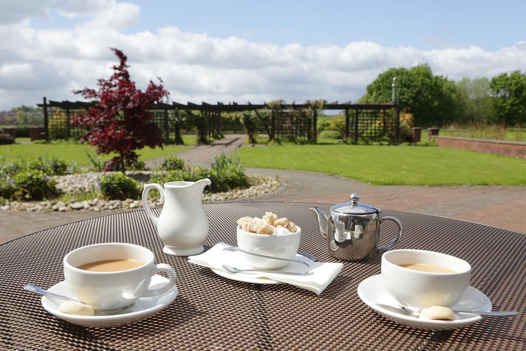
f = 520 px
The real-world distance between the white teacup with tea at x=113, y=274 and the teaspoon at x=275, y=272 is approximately 21.6 cm.
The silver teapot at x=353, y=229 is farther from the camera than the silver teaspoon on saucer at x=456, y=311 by 15.6 cm.
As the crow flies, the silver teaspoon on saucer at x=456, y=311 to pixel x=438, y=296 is 2.6 cm.
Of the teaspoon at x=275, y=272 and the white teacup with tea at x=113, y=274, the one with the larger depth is the teaspoon.
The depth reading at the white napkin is 63.7 cm.
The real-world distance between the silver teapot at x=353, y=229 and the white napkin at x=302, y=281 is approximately 12.9 cm.
